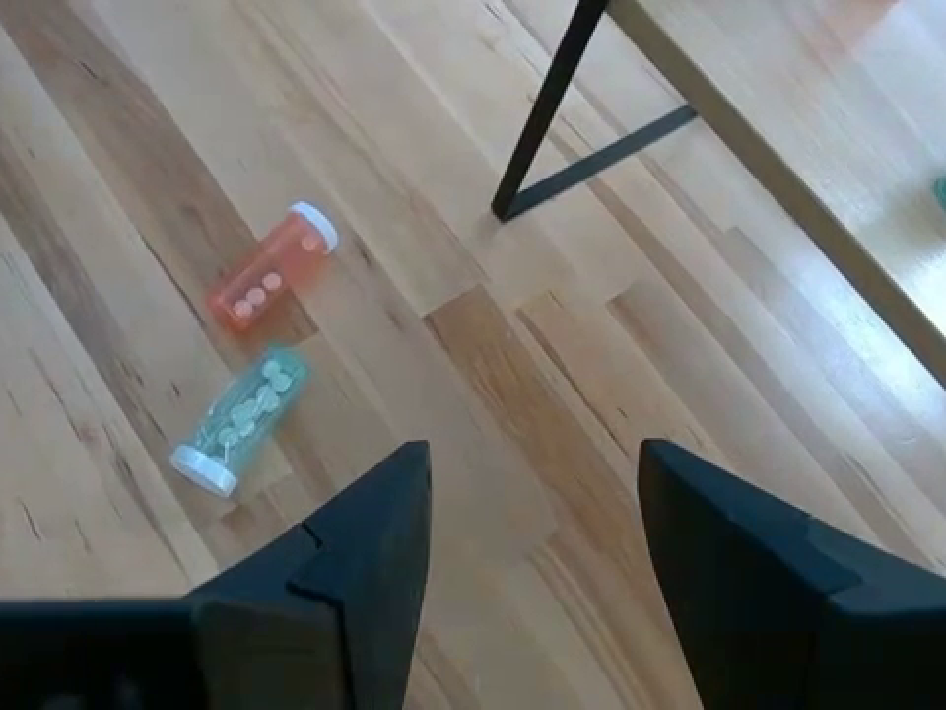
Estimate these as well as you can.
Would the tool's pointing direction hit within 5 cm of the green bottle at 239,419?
no
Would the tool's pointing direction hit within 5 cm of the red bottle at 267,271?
no
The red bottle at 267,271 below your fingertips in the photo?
no
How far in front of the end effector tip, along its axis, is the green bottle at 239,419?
roughly 0.138 m
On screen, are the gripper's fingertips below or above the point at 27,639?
above
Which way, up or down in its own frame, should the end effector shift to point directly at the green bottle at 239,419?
down
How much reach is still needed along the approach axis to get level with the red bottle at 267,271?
roughly 0.198 m
